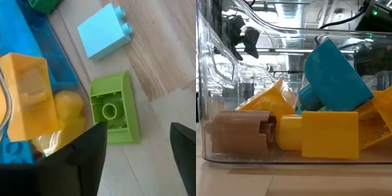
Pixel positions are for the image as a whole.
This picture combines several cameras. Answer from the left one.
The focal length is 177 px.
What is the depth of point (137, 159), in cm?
16.0
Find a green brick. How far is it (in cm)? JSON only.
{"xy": [114, 111], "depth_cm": 14.5}
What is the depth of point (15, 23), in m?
0.166
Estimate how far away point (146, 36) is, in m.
0.150
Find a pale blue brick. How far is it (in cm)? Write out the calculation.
Location: (104, 31)
Opposite edges: (83, 44), (124, 19)
Span in the image = √((124 − 83)² + (44 − 19)²) = 48 px
Physical span ≈ 4.3 cm
Depth = focal length × physical span / span in the image = 177 × 4.3 / 48 = 15.9 cm
